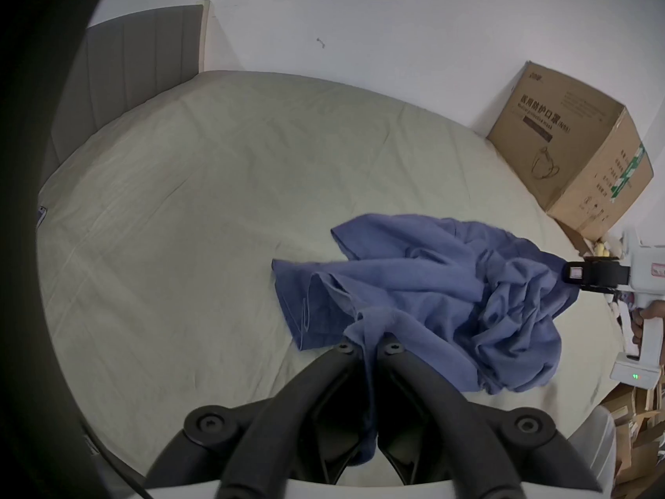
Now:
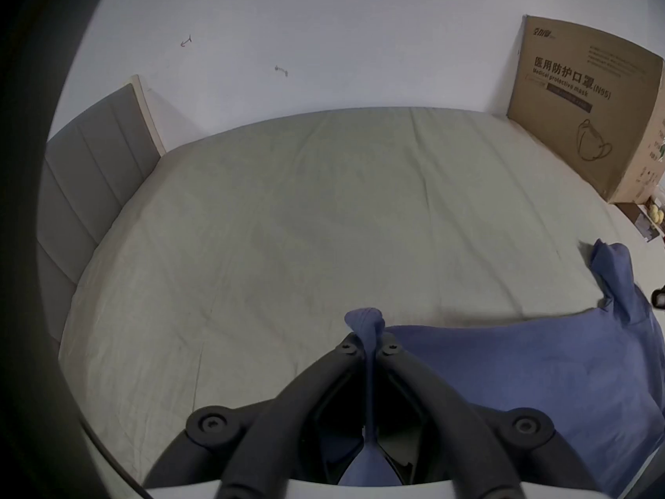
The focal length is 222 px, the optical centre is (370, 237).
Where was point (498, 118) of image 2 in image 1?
[477, 135]
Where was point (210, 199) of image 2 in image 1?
[241, 101]
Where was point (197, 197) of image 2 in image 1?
[231, 98]
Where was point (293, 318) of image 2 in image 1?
[278, 155]
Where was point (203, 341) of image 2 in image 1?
[212, 154]
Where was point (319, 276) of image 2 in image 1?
[302, 145]
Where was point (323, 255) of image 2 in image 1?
[308, 139]
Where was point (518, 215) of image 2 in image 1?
[448, 172]
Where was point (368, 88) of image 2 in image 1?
[379, 78]
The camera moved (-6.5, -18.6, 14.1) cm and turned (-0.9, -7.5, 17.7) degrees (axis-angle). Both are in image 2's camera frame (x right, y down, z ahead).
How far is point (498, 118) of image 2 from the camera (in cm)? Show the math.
Same point in image 1: (477, 135)
Lens distortion: too large to triangulate
Depth by eye ≈ 73.0 cm
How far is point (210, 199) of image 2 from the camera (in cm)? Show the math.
Same point in image 1: (241, 101)
Lens distortion: too large to triangulate
Depth by eye ≈ 36.5 cm
